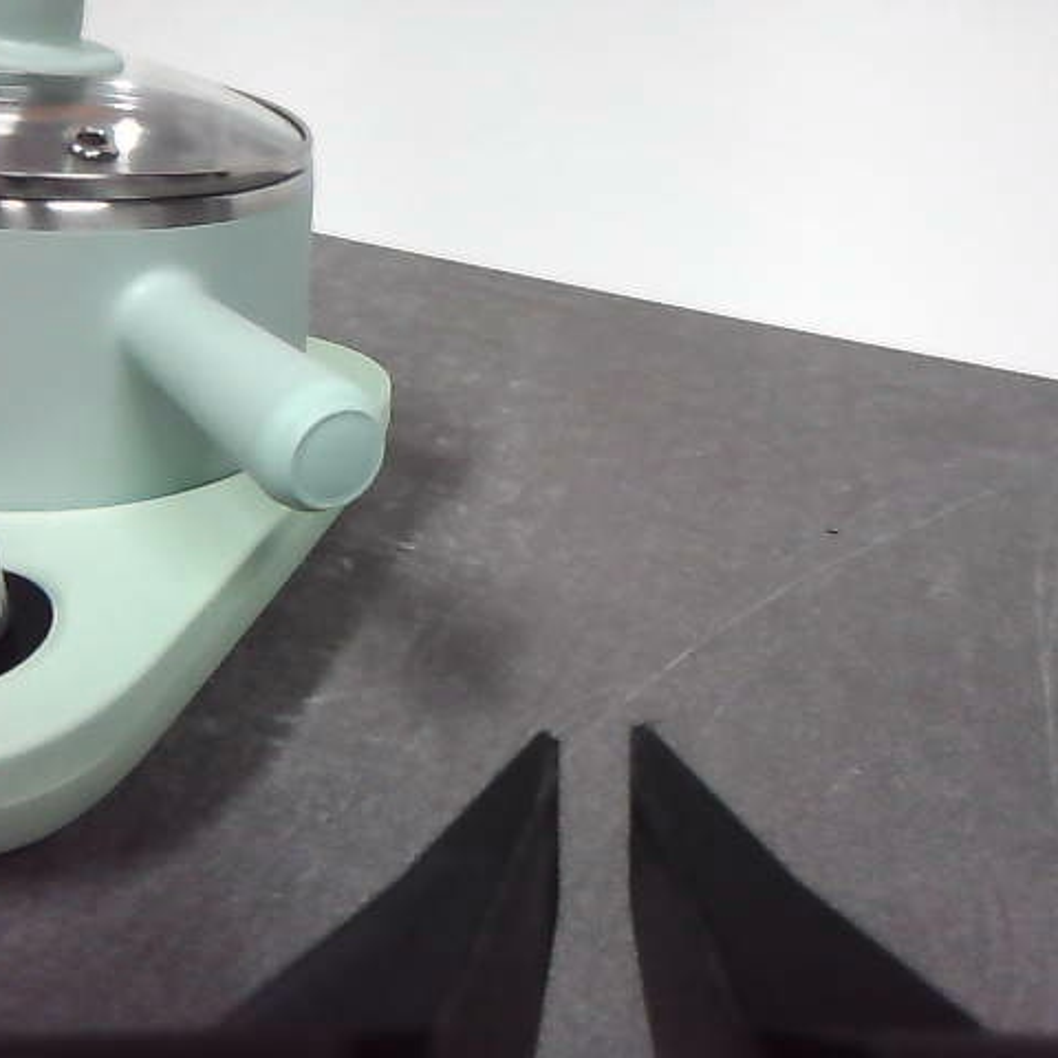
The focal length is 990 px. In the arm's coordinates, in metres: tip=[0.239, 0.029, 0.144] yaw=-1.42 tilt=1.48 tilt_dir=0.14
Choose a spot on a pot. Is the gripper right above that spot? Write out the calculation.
Pot: at (69, 355)
Where the gripper would land: below the image
Offset right in the image ~ -0.135 m
Offset up in the image ~ 0.156 m
Image right, in the arm's axes = (cos(yaw), sin(yaw)) = (cos(-1.42), sin(-1.42)) = (0.150, -0.989)
Image up, in the arm's axes = (-sin(yaw), cos(yaw)) = (0.989, 0.150)
Move = offset right * image right + offset up * image up = -0.135 * (0.150, -0.989) + 0.156 * (0.989, 0.150) = (0.134, 0.157) m
New position = tip + move = (0.239, 0.029) + (0.134, 0.157) = (0.373, 0.186) m
Distance to move = sqrt(0.134**2 + 0.157**2) = 0.206 m
Lined up (within 0.02 m)? 0.206 >= 0.02, so no
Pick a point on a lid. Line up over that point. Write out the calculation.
Lid: at (78, 137)
Where the gripper would land: below the image
Offset right in the image ~ -0.136 m
Offset up in the image ~ 0.173 m
Image right, in the arm's axes = (cos(yaw), sin(yaw)) = (cos(-1.42), sin(-1.42)) = (0.150, -0.989)
Image up, in the arm's axes = (-sin(yaw), cos(yaw)) = (0.989, 0.150)
Move = offset right * image right + offset up * image up = -0.136 * (0.150, -0.989) + 0.173 * (0.989, 0.150) = (0.151, 0.160) m
New position = tip + move = (0.239, 0.029) + (0.151, 0.160) = (0.390, 0.189) m
Distance to move = sqrt(0.151**2 + 0.160**2) = 0.220 m
Already lined up (within 0.02 m)? 0.220 >= 0.02, so no
